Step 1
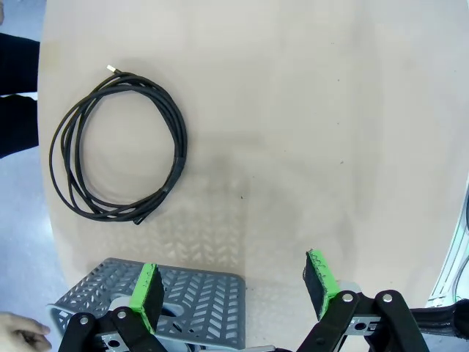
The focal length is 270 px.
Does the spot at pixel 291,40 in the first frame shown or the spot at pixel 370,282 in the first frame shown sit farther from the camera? From the camera's viewpoint, the farther of the spot at pixel 291,40 in the first frame shown and the spot at pixel 370,282 in the first frame shown is the spot at pixel 370,282 in the first frame shown.
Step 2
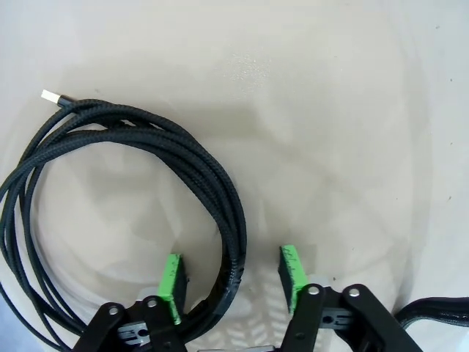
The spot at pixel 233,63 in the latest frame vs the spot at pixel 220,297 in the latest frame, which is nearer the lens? Between the spot at pixel 233,63 in the latest frame and the spot at pixel 220,297 in the latest frame, the lens is nearest to the spot at pixel 233,63 in the latest frame.
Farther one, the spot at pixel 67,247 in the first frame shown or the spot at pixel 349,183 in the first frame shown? Of the two, the spot at pixel 67,247 in the first frame shown and the spot at pixel 349,183 in the first frame shown, the farther is the spot at pixel 67,247 in the first frame shown.
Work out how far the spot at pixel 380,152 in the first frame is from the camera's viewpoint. The depth of the spot at pixel 380,152 in the first frame is 10.5 inches.
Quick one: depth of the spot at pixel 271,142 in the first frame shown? Relative to the camera, the spot at pixel 271,142 in the first frame shown sits at a depth of 10.8 inches.
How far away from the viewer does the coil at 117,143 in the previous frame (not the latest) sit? The depth of the coil at 117,143 in the previous frame (not the latest) is 11.3 inches.
